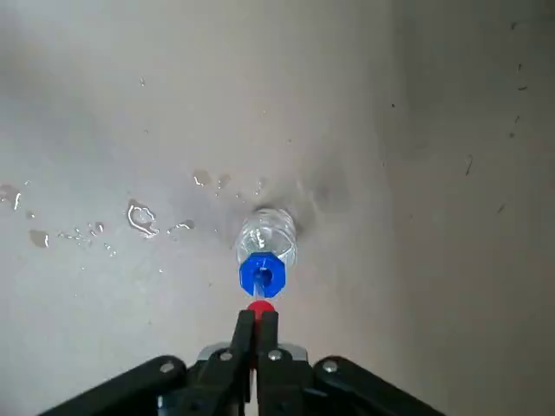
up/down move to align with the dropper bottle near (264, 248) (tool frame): Up: 0.010 metres.
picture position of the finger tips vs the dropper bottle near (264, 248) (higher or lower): Lower.
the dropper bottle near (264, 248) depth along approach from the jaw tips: 0.119 metres.
